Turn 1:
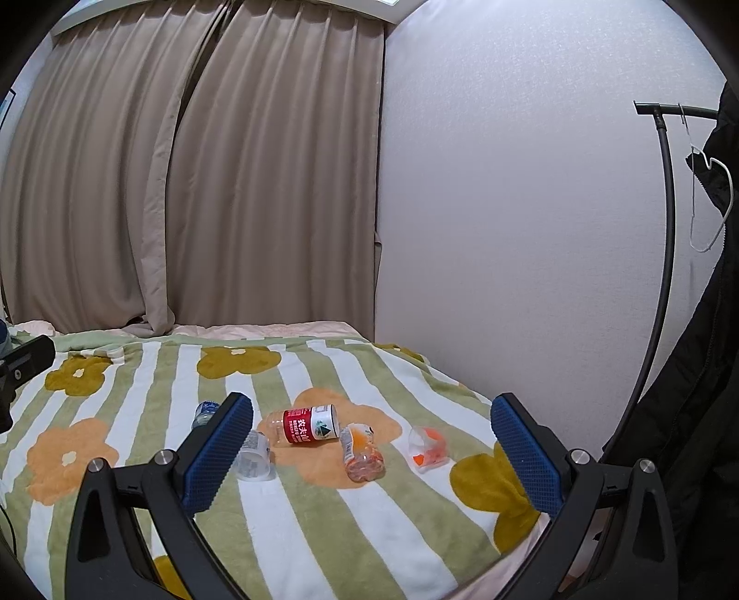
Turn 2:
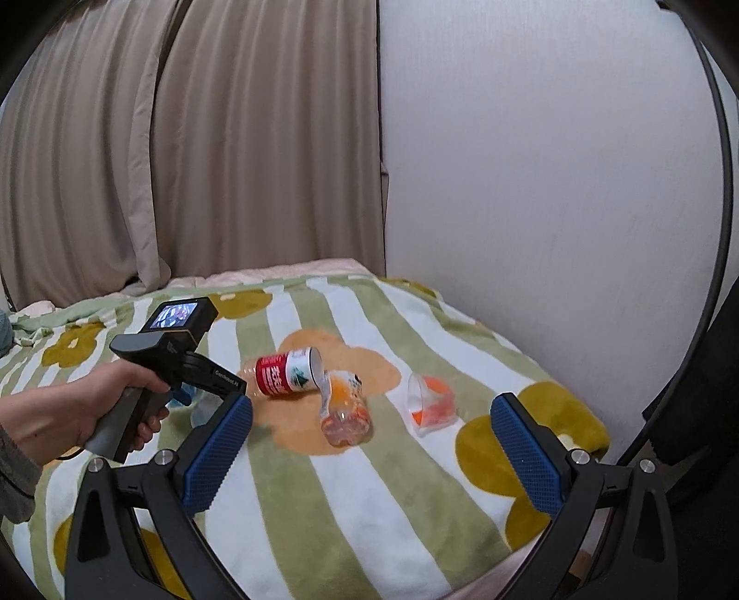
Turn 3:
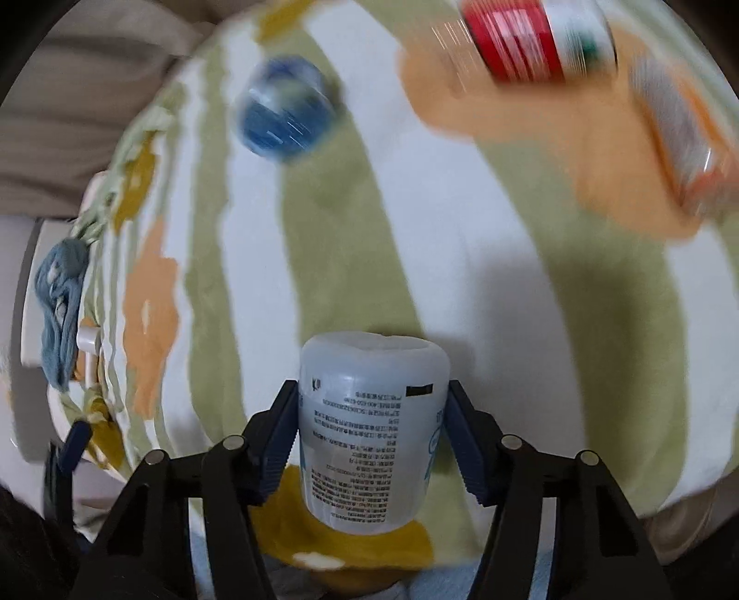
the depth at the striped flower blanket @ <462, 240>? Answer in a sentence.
It's about 5.1 inches away.
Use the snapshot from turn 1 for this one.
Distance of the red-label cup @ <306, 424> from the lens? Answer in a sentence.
I'd estimate 17.7 inches.
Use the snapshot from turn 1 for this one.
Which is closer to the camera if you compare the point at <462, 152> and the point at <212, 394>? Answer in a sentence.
It looks like the point at <212, 394> is nearer.
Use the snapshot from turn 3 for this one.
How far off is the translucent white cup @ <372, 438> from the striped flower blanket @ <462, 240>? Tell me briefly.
Just about 3.8 inches.
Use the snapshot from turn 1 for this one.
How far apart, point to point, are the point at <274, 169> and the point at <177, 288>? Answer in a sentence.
They're about 26.7 inches apart.
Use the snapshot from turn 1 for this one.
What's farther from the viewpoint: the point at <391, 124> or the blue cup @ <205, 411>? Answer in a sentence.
I think the point at <391, 124>.
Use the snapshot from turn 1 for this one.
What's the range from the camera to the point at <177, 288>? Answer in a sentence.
That's 40.0 inches.
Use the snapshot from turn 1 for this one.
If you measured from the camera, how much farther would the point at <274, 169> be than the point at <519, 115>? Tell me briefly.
21.1 inches, approximately.
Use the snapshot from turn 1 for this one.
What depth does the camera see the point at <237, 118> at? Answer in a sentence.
I'd say 38.0 inches.
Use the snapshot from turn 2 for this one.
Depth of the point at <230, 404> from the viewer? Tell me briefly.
Close to 3.8 inches.
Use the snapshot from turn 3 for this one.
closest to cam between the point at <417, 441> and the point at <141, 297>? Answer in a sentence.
It's the point at <417, 441>.
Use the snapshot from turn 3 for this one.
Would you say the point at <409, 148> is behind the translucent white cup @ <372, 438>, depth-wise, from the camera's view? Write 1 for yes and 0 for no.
1
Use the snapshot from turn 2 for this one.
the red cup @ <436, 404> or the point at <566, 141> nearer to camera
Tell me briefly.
The red cup @ <436, 404>, by the look of it.
